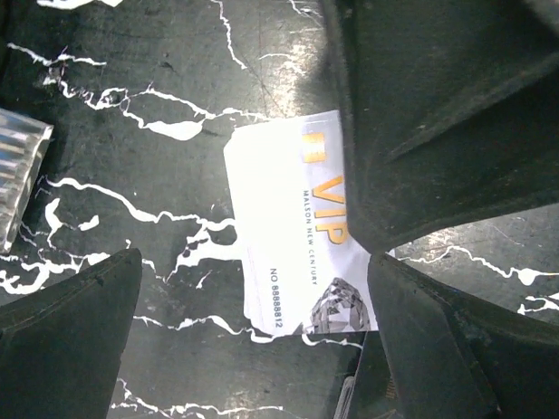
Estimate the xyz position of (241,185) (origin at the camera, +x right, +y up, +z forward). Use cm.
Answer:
(-1.6, 1.0, 16.7)

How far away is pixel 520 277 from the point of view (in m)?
0.171

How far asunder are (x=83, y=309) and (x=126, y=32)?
14.0 centimetres

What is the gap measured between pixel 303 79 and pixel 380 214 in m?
0.088

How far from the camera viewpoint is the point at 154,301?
187 millimetres

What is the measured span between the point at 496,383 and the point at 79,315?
93mm

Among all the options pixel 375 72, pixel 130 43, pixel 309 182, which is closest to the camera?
pixel 375 72

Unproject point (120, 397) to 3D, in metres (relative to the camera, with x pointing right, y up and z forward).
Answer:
(-0.080, -0.095, 0.192)

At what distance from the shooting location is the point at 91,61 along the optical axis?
18.4 centimetres

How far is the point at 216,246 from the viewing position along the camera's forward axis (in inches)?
7.20

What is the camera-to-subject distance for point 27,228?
19.2 centimetres

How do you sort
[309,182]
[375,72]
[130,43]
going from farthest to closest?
[130,43], [309,182], [375,72]

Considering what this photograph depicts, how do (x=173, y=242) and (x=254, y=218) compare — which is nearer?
(x=254, y=218)

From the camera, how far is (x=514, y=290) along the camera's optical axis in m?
0.171

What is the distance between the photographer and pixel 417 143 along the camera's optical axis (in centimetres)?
9.0

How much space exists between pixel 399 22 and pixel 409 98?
0.62 inches

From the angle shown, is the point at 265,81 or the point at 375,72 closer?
the point at 375,72

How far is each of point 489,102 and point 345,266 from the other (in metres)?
0.097

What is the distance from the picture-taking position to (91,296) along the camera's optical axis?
103 mm

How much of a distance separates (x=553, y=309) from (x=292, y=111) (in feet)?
0.459

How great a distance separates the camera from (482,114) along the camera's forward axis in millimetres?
82

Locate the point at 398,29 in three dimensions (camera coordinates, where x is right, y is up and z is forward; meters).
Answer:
(0.024, 0.036, 0.080)
